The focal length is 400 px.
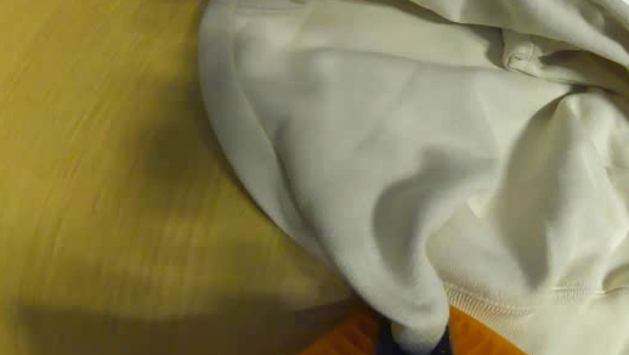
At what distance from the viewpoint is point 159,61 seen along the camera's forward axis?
16.5 cm

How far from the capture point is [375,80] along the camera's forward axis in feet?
0.522

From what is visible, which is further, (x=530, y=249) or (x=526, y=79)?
(x=526, y=79)

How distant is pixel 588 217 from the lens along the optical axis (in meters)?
0.139

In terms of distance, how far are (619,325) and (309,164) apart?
16.6cm

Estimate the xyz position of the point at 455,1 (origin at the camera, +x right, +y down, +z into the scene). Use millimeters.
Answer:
(66, -99, 164)

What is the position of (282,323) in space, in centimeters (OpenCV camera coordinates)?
(-1.4, 6.1, 13.5)

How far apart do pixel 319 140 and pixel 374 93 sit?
0.035 metres

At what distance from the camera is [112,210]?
5.55 inches

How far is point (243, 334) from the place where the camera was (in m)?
0.132

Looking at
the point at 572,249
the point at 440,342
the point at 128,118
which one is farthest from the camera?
the point at 128,118

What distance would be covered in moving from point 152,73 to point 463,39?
6.13 inches

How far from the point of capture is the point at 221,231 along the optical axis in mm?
144

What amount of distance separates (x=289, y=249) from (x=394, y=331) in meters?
0.051

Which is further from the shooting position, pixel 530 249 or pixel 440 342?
pixel 530 249

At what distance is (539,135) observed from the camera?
0.162 m

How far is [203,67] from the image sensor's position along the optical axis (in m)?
0.153

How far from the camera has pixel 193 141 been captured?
6.07 inches

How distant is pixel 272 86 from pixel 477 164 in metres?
0.091

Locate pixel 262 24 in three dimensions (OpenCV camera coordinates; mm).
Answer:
(-26, -76, 161)

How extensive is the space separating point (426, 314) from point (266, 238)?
2.57 inches

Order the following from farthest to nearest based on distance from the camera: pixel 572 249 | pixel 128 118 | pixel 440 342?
pixel 128 118, pixel 572 249, pixel 440 342
